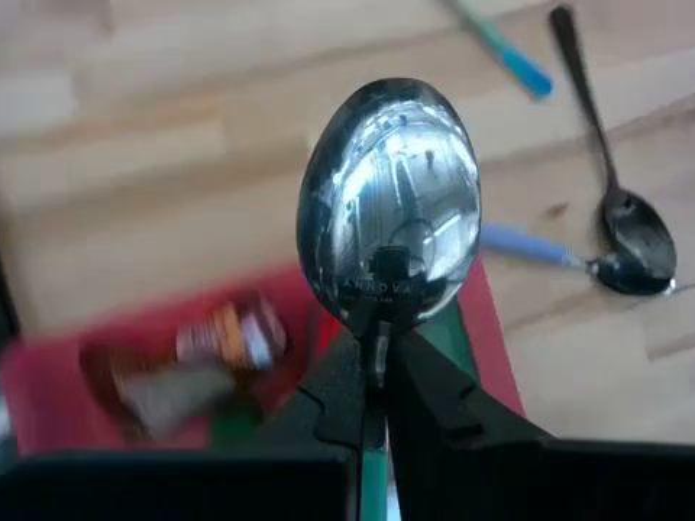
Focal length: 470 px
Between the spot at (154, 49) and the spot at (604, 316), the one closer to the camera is the spot at (154, 49).
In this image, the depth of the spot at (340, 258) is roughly 9.6 cm.
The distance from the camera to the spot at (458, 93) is 33.3 cm.
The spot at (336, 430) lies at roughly 6.1 cm from the camera.
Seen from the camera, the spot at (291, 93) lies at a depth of 31.2 cm.
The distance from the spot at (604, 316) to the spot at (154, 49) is 36.5 cm.
